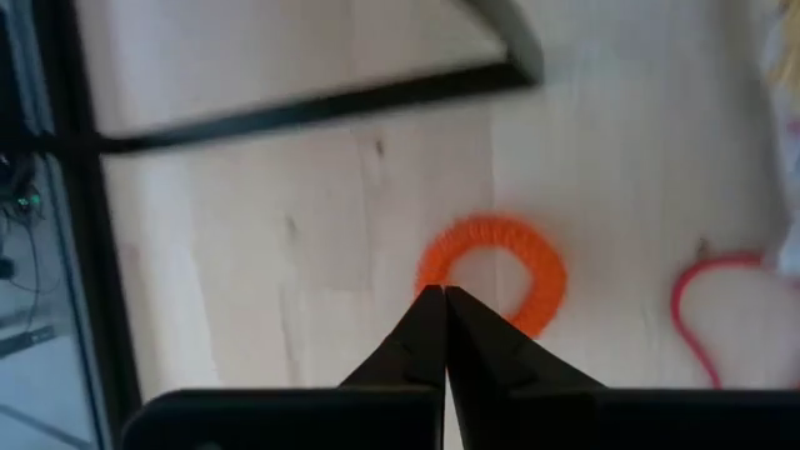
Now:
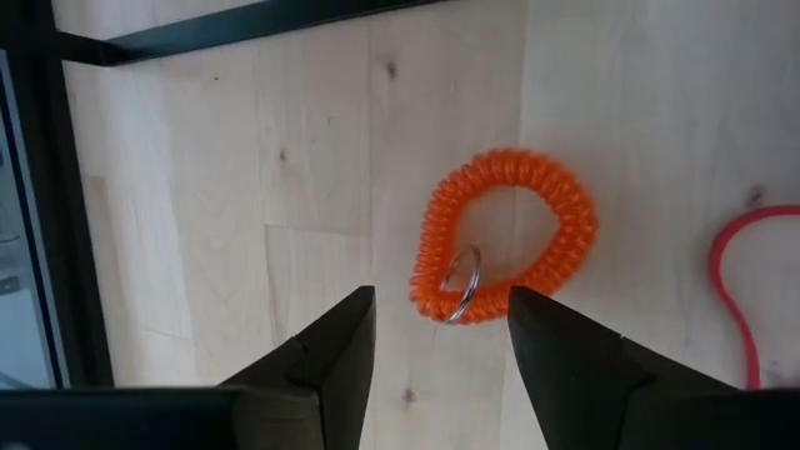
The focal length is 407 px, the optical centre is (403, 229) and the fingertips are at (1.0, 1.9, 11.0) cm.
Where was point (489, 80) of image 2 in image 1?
[462, 154]
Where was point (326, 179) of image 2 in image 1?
[330, 243]
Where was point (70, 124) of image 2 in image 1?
[106, 204]
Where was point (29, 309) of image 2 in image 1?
[69, 360]
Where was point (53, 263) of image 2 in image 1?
[92, 319]
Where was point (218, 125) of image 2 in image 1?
[233, 202]
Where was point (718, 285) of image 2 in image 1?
[681, 325]
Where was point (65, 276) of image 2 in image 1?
[103, 332]
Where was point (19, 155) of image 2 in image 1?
[65, 232]
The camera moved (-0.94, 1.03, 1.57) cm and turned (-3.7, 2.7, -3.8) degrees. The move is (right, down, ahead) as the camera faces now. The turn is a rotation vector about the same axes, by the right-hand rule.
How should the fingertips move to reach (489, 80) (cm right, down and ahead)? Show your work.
Same point in image 1: (462, 154)
Lens distortion: small
Without the rotation = (462, 154) rotated by (3.7, -2.7, 3.8) degrees = (449, 131)
Shift in y = 131 − 80 = 51 px
Pixels from centre = 131 − 229 = -98 px
Depth = (focal length × move down − pixels from centre × move ahead) ÷ shift = (407 × 1.03 − (-98) × 1.57) ÷ 51 = (419.21 − (-153.86)) ÷ 51 = 573.07 ÷ 51 = 11.2 cm
Right of the camera = (x − centre x) × depth ÷ focal length = (489 − 403) × 11.2 ÷ 407 = 2.4 cm
Down from the camera = (y − centre y) × depth ÷ focal length = (80 − 229) × 11.2 ÷ 407 = -4.1 cm
From the fingertips = (right, down, depth) − fingertips = (2.4, -4.1, 11.2) − (1.0, 1.9, 11.0) = (1.4, -6.0, 0.2) cm
Is that point where the fingertips would close? no
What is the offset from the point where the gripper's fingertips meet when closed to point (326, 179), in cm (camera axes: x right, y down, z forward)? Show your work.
Same point in image 1: (330, 243)
Lens distortion: small
Without the rotation = (330, 243) rotated by (3.7, -2.7, 3.8) degrees = (310, 211)
Shift in y = 211 − 179 = 32 px
Pixels from centre = 211 − 229 = -18 px
Depth = (focal length × move down − pixels from centre × move ahead) ÷ shift = (407 × 1.03 − (-18) × 1.57) ÷ 32 = (419.21 − (-28.26)) ÷ 32 = 447.47 ÷ 32 = 14.0 cm
Right of the camera = (x − centre x) × depth ÷ focal length = (326 − 403) × 14.0 ÷ 407 = -2.6 cm
Down from the camera = (y − centre y) × depth ÷ focal length = (179 − 229) × 14.0 ÷ 407 = -1.7 cm
From the fingertips = (right, down, depth) − fingertips = (-2.6, -1.7, 14.0) − (1.0, 1.9, 11.0) = (-3.6, -3.6, 3.0) cm
Is that point where the fingertips would close? no
